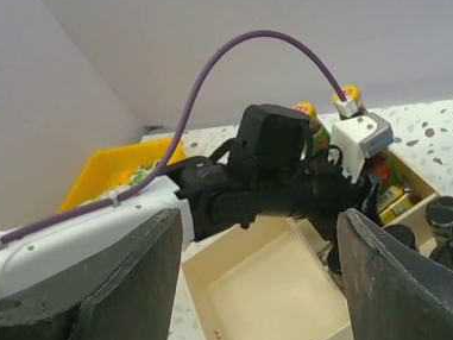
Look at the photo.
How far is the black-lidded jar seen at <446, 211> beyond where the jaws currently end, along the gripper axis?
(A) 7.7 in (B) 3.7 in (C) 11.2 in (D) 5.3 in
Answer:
A
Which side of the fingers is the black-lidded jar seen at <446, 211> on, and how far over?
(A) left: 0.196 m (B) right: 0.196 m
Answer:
B
